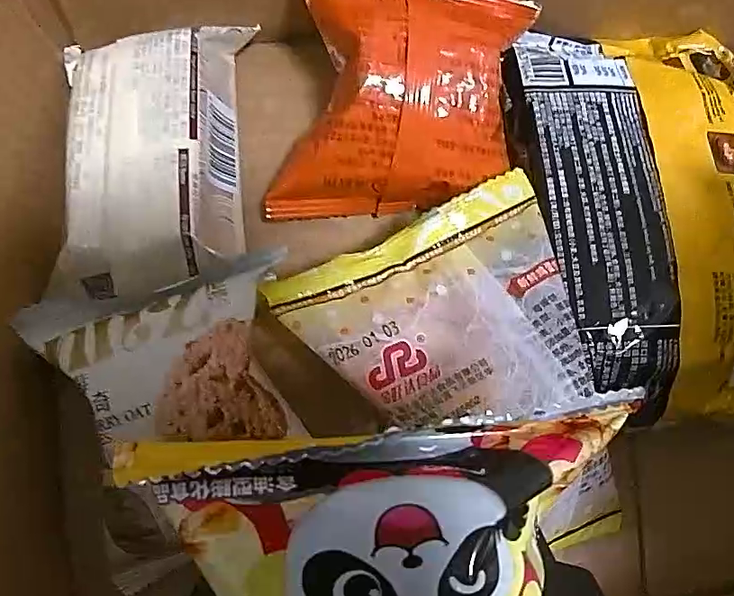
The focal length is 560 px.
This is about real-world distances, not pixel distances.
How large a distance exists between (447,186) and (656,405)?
96 mm

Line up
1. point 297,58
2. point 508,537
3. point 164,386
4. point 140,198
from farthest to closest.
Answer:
point 297,58, point 140,198, point 164,386, point 508,537

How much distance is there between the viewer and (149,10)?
0.17 metres

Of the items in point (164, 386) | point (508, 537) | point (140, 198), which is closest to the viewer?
point (508, 537)

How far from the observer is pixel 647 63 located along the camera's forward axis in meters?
0.18

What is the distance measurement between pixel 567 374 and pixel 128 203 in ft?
0.43

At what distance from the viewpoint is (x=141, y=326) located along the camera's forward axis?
134 mm

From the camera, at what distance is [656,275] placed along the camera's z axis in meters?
0.15

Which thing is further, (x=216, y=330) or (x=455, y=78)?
(x=455, y=78)

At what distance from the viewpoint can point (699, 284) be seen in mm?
151

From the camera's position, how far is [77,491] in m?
0.15

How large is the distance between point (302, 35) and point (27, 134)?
106 mm

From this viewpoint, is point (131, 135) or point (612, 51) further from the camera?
point (612, 51)

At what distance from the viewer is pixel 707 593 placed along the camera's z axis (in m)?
0.16

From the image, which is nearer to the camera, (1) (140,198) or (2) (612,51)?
(1) (140,198)

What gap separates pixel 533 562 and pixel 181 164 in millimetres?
137

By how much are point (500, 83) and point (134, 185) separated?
0.381 ft

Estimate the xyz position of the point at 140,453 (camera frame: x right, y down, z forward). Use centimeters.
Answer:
(-3.9, 2.5, 8.5)

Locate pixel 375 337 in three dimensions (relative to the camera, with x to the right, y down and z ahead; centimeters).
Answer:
(0.2, 1.0, 14.2)

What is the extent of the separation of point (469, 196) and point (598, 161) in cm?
4.7

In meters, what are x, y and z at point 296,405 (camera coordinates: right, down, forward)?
(-0.019, 0.028, 0.143)

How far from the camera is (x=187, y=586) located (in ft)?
0.49

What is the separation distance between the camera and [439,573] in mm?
70
